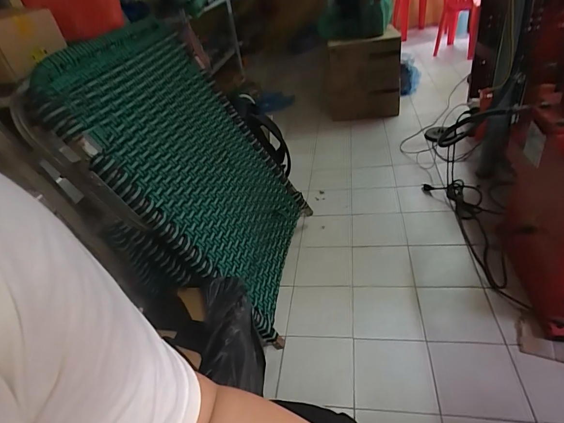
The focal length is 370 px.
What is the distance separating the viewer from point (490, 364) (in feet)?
3.17

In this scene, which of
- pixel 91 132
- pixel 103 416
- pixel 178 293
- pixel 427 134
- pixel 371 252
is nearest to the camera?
pixel 103 416

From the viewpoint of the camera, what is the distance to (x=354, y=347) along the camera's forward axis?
1.07 m

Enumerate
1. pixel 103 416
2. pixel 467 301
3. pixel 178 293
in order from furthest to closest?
pixel 467 301, pixel 178 293, pixel 103 416

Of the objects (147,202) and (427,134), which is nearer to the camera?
(147,202)

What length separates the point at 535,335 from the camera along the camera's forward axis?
101.1 cm

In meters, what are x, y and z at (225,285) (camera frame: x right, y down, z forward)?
(-0.136, 0.178, 0.882)

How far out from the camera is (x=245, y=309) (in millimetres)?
880

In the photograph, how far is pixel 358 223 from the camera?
5.136 ft

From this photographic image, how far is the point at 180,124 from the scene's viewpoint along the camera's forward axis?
102.9 centimetres

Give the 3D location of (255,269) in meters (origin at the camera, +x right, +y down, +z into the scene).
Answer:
(-0.080, 0.174, 1.089)

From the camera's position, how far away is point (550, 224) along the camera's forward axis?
1.08 meters

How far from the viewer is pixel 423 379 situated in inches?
38.17

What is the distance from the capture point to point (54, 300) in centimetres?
19.0

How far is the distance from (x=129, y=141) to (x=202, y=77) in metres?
0.48

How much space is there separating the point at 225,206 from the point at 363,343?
0.57 m

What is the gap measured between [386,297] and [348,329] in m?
0.18

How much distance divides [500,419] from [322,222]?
3.034 feet

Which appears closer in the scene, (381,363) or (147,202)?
(147,202)

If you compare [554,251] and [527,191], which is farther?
[527,191]

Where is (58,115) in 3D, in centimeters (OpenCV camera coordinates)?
(-44.5, -19.1, 73.0)

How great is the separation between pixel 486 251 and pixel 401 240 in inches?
11.63

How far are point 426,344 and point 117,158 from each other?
3.098 ft
